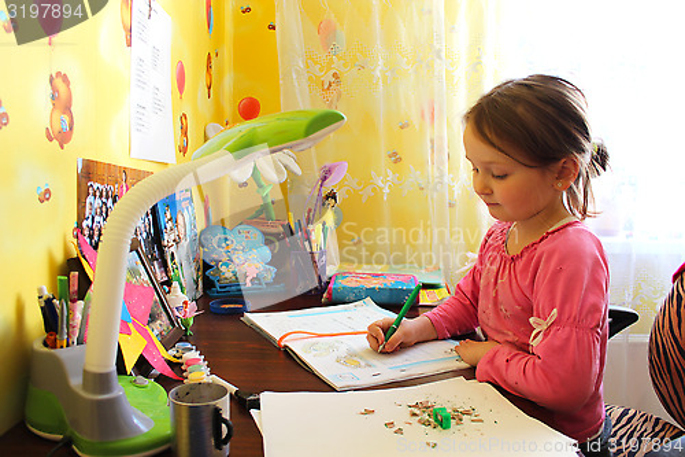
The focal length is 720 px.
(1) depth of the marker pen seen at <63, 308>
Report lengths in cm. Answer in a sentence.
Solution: The distance between the lens and the marker pen seen at <63, 308> is 90.2 centimeters.
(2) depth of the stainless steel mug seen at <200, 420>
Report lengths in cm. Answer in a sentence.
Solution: The distance between the lens and the stainless steel mug seen at <200, 420> is 81.8 centimeters.
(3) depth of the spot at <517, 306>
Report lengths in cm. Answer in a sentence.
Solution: The distance between the lens and the spot at <517, 306> is 120.3 centimeters.
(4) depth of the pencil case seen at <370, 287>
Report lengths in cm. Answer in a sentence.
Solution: The distance between the lens and the pencil case seen at <370, 287> is 157.6 centimeters.
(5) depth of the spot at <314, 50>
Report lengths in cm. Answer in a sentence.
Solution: The distance between the lens and the spot at <314, 50> is 200.2 centimeters.
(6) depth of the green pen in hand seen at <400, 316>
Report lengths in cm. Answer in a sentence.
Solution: The distance between the lens and the green pen in hand seen at <400, 316> is 123.0 centimeters.
